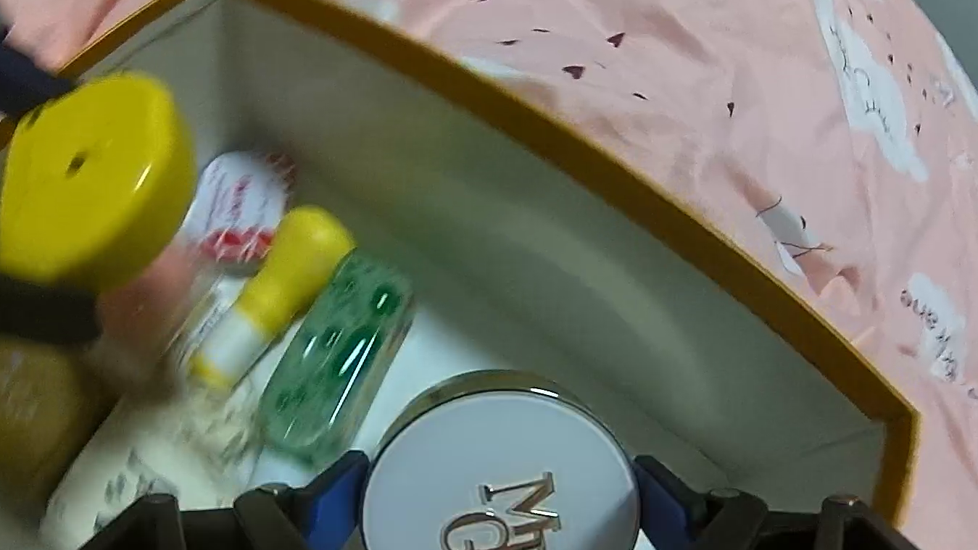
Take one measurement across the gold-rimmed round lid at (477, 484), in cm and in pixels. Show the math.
Physical size ~ 5.9 cm
Edge pixels: (367, 484), (636, 484)
Size in the image = 636 - 367 = 269 px
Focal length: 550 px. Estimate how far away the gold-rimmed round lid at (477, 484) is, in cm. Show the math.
Distance = focal length * physical size / size in the image = 550 * 5.9 / 269 = 12.1 cm
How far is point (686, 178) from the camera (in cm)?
22.7
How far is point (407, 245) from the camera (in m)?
0.24
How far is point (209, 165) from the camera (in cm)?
22.2
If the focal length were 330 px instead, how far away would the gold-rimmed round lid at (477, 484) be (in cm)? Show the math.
Distance = focal length * physical size / size in the image = 330 * 5.9 / 269 = 7.2 cm
